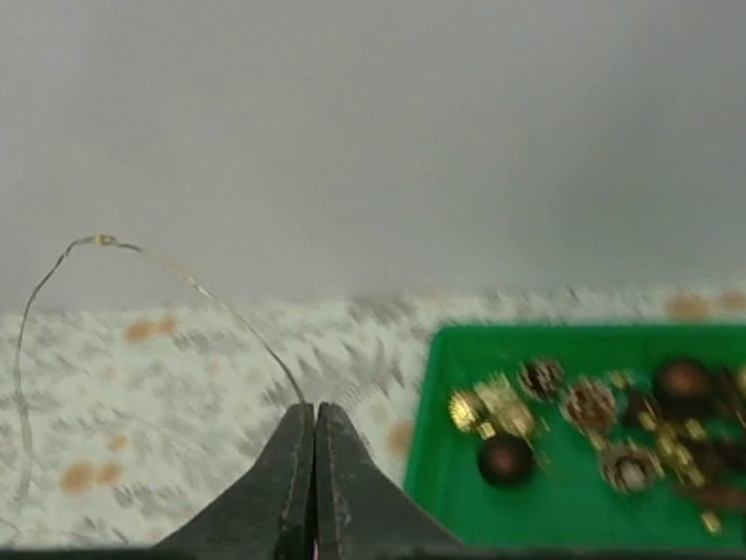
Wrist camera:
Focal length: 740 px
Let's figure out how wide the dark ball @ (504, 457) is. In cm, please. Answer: Something like 4.6 cm.
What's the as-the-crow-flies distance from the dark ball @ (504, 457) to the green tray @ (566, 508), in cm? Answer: Around 6.6 cm.
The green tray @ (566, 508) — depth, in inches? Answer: That's 23.8 in.
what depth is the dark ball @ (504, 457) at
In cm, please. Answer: Looks like 60.5 cm.
